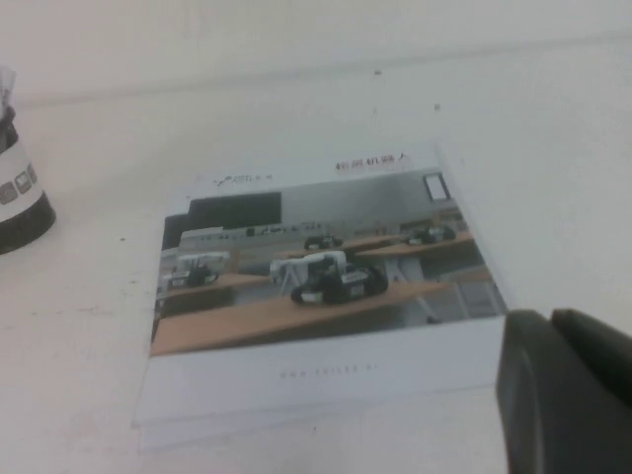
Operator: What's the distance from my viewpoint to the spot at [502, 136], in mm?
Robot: 533 millimetres
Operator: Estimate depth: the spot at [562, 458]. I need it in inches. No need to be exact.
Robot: 3 inches
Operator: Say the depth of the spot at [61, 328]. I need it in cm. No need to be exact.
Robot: 40 centimetres
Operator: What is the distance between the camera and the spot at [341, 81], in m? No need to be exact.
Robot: 0.71 metres
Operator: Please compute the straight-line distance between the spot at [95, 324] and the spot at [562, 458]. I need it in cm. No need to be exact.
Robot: 38 centimetres
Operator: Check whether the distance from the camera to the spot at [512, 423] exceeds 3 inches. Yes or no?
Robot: Yes
